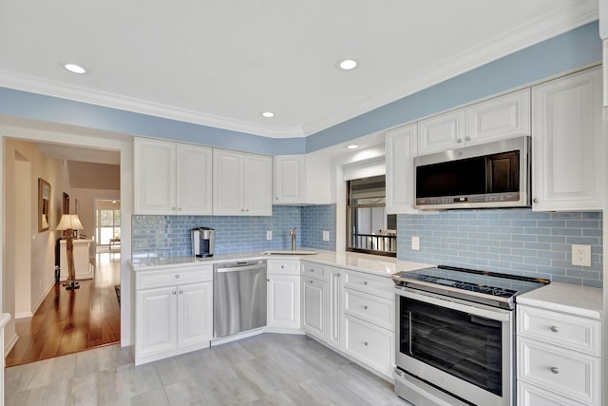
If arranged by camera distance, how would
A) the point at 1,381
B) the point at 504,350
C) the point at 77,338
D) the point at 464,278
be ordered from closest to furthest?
the point at 1,381
the point at 504,350
the point at 464,278
the point at 77,338

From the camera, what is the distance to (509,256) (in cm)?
227

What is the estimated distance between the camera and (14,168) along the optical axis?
11.6 feet

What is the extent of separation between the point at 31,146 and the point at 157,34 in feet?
11.8

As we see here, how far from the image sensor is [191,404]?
227 cm

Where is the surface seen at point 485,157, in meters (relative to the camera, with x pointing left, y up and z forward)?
(-1.21, 0.30, 2.06)

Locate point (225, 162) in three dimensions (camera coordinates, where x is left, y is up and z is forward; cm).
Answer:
(91, 48, 362)

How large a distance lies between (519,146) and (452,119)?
53 centimetres

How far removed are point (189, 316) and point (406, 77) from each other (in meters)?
2.95

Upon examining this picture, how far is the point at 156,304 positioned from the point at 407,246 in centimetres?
247

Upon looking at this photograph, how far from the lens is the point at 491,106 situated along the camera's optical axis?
2.07m

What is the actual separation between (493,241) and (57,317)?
17.2 feet

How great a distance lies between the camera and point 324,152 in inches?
149

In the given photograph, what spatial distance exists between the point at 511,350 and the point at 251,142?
3.13 metres

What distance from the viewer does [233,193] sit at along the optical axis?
12.0 ft

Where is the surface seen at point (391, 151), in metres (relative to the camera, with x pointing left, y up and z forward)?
(-0.78, 0.45, 2.76)

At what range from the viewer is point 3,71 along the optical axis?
7.72ft

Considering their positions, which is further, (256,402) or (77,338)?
(77,338)

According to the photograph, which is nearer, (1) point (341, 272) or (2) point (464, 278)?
(2) point (464, 278)

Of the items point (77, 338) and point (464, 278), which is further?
point (77, 338)

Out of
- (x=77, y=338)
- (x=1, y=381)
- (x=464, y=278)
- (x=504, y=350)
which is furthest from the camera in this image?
(x=77, y=338)

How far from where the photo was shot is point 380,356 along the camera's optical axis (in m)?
2.56

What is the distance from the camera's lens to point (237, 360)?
2945 millimetres
